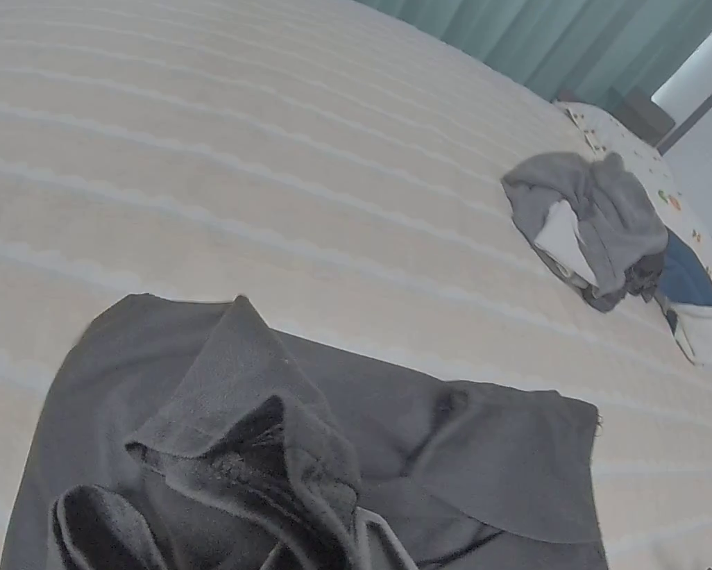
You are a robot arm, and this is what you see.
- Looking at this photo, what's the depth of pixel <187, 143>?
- 12.2 inches.
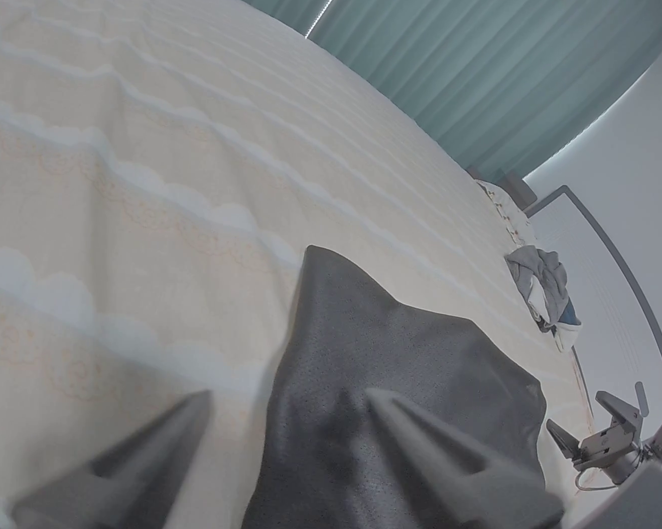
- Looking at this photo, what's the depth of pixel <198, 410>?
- 2.8 inches.
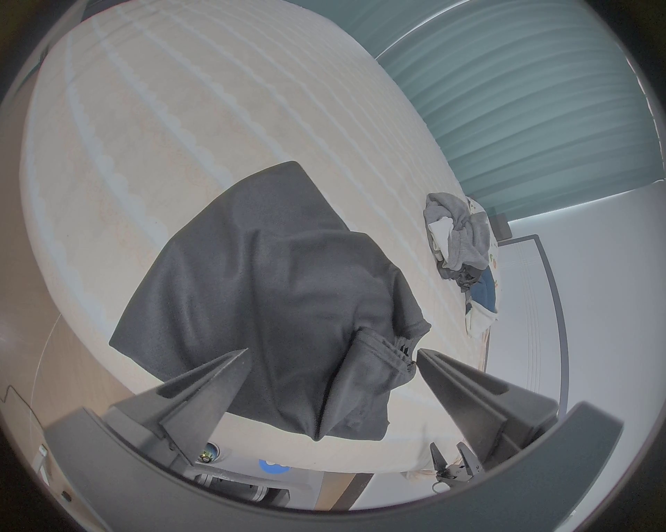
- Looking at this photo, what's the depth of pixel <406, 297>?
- 8.6 inches.
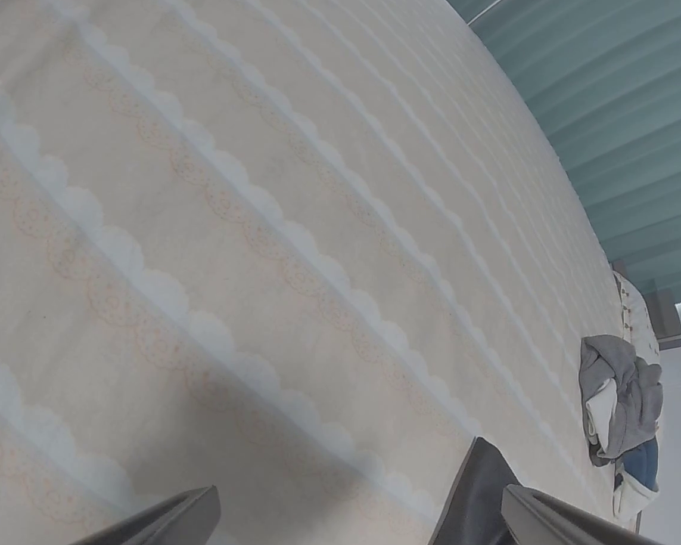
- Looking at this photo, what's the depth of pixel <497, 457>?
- 7.9 inches.
